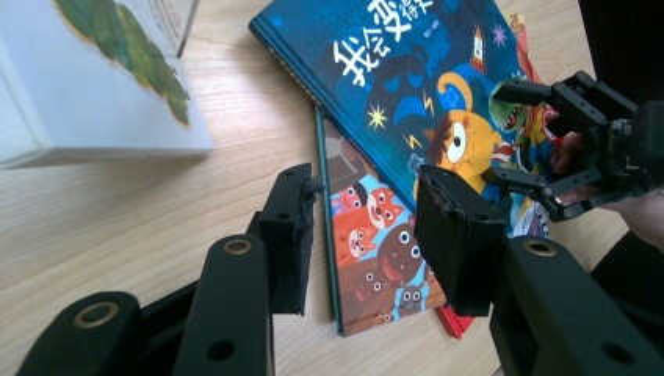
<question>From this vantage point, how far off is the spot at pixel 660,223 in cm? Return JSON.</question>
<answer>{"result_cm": 28.0}</answer>
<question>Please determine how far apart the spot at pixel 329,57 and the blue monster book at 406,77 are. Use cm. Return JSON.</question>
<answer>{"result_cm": 6.6}</answer>
